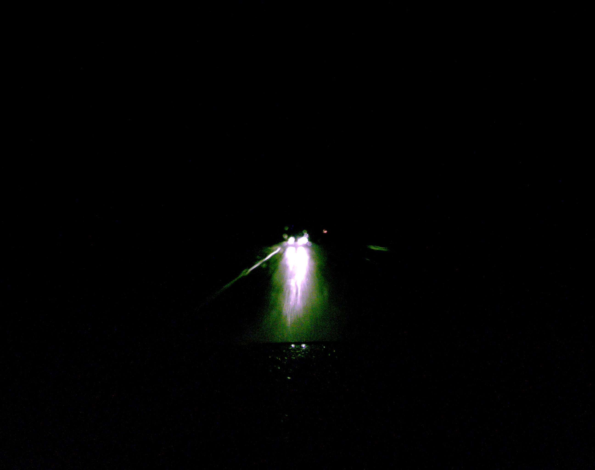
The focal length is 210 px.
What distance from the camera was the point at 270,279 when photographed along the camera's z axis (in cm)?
815

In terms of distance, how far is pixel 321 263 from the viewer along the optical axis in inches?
460

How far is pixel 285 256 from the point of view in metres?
16.6

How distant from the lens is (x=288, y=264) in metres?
12.2

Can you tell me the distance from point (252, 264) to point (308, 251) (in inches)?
437

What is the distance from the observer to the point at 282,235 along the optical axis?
78.3m

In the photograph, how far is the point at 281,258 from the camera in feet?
50.5

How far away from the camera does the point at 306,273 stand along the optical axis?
9111 millimetres

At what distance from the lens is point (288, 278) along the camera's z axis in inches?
321

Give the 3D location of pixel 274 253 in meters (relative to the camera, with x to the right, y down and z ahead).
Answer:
(-2.17, 1.47, 18.98)

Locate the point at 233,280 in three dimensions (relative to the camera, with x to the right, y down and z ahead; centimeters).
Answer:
(-233, 156, 750)

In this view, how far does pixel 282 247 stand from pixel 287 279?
20.6 meters

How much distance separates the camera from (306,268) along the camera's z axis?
10.6 meters

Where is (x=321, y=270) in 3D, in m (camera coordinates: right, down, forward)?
(1.06, 1.52, 9.45)
